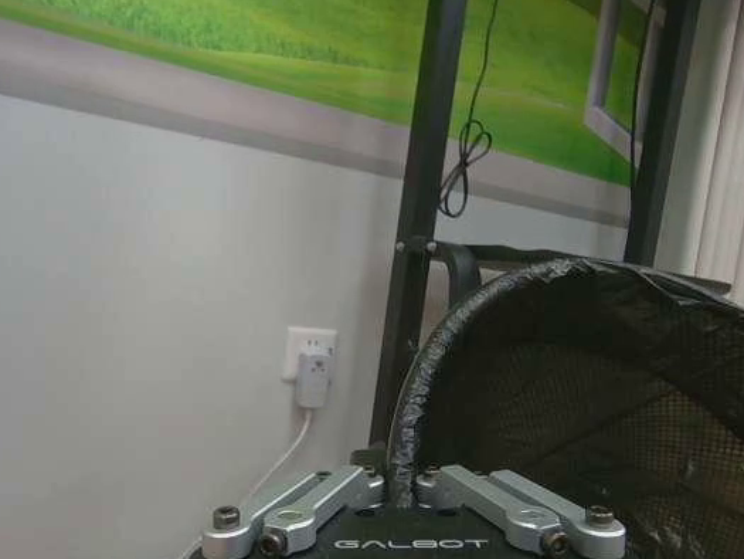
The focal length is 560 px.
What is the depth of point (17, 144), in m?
0.673
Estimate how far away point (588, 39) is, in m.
1.051
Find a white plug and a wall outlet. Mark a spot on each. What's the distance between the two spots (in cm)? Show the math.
White plug: at (313, 372), depth ≈ 86.3 cm
Wall outlet: at (313, 341), depth ≈ 88.7 cm
Gap across the image ≈ 4.8 cm
Depth gap = 88.7 - 86.3 = 2.4 cm
Total distance = sqrt(gap across the image^2 + depth gap^2) = sqrt(4.8^2 + 2.4^2) = 5.4 cm
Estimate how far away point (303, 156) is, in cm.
83.7
